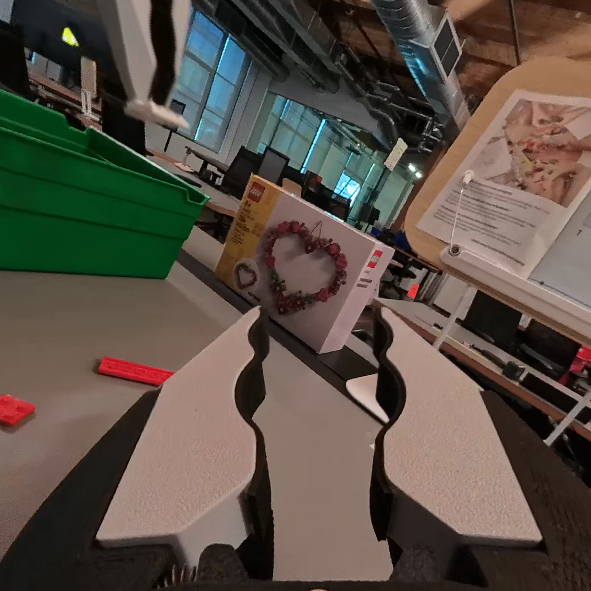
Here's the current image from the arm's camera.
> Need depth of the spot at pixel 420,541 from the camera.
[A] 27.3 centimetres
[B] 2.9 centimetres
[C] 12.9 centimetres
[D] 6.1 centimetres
D
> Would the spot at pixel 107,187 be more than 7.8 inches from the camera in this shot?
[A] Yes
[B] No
A
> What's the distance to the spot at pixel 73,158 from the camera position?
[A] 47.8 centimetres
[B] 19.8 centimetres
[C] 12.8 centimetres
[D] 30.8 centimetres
D
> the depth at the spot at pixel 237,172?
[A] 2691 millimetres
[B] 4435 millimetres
B
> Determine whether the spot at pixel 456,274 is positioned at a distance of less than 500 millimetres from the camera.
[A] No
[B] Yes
B
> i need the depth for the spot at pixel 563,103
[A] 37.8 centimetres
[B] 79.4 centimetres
A
